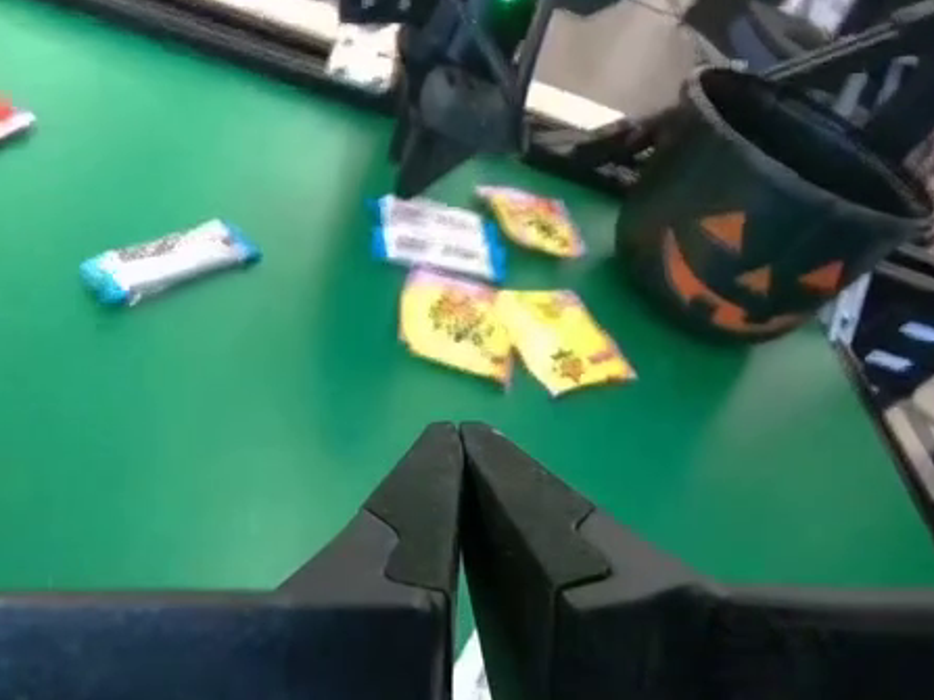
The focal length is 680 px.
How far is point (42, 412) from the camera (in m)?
0.29
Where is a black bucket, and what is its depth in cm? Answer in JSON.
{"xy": [769, 210], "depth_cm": 38.3}
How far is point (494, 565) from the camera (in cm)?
8.0
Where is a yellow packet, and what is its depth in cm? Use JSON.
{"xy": [454, 333], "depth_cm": 39.1}
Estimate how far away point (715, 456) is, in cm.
40.0
